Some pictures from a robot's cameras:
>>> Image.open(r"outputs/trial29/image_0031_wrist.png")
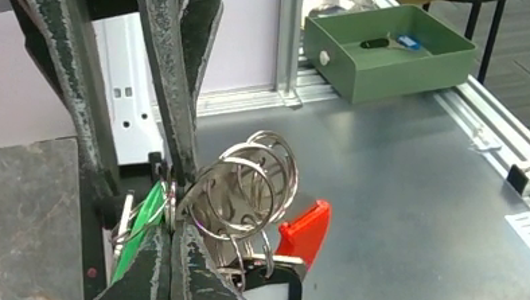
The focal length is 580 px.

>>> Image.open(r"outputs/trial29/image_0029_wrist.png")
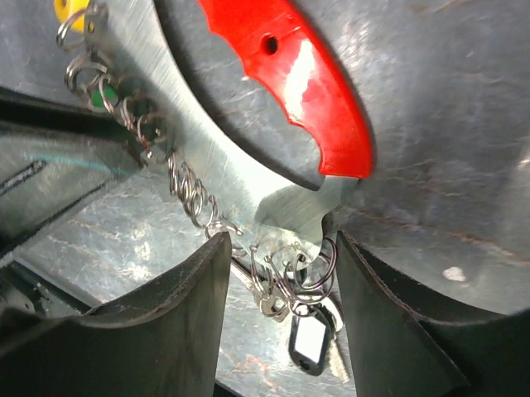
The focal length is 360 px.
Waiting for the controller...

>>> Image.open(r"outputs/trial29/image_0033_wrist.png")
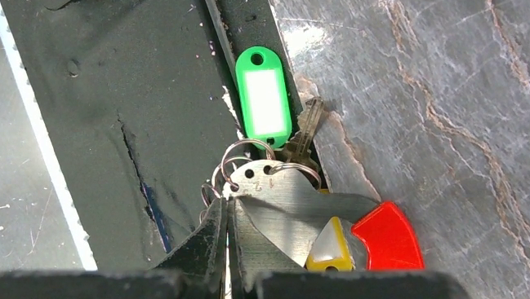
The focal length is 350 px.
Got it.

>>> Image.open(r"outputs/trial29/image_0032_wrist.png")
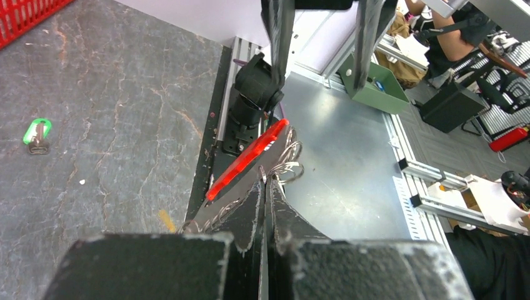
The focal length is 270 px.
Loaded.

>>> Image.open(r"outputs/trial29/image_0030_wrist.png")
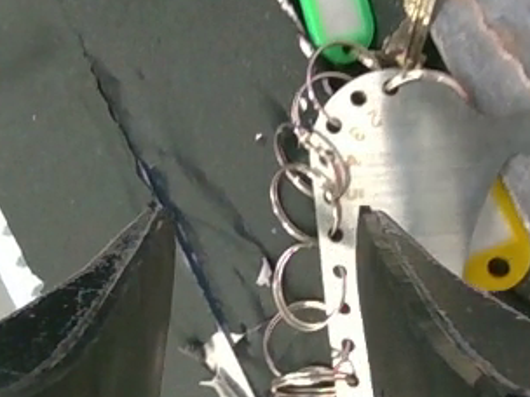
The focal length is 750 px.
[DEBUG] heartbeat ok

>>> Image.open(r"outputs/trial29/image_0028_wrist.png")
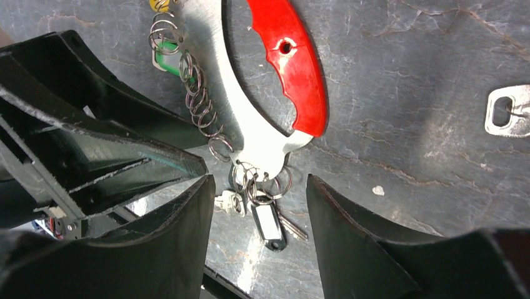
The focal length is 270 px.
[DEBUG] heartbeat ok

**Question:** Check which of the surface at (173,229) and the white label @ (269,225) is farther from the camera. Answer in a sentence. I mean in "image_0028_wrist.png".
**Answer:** The white label @ (269,225) is the more distant one.

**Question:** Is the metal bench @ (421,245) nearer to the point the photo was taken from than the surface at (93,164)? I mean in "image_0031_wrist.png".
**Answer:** No

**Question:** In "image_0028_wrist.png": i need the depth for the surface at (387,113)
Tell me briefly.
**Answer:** Looks like 15.5 cm.

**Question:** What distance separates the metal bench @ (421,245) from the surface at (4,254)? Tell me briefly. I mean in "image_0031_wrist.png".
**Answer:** Around 47.5 cm.

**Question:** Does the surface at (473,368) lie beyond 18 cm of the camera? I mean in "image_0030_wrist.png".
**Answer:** No

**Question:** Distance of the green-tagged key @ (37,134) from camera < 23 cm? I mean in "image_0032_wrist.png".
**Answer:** No

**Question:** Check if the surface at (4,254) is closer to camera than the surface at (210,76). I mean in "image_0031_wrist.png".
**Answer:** Yes

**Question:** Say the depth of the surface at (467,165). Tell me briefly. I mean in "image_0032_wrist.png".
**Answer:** Looks like 277.2 cm.

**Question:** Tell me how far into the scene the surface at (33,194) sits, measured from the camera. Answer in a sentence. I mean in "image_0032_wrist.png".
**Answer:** The camera is 34.4 cm from the surface at (33,194).

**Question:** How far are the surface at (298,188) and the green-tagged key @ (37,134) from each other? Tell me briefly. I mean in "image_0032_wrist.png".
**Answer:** About 43.2 cm.

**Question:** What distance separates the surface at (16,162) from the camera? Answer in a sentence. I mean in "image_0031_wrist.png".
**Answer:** I'd say 76.1 cm.

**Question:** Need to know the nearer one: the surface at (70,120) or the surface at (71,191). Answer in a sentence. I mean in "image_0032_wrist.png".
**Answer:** That would be the surface at (71,191).

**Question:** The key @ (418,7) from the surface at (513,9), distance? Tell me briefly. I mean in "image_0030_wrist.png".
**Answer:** Around 2.3 cm.

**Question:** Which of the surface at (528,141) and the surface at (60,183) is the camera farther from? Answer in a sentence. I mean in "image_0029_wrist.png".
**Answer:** The surface at (60,183), it's more distant.

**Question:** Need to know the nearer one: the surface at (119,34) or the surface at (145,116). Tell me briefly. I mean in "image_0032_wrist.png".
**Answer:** the surface at (145,116)

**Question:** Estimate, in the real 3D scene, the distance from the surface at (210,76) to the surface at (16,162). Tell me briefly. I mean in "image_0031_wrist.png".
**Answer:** Close to 31.2 cm.

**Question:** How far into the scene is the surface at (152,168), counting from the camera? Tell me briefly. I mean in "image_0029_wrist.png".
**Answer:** Roughly 19.7 cm.

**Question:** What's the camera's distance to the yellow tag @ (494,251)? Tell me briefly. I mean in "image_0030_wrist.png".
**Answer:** Looks like 19.8 cm.

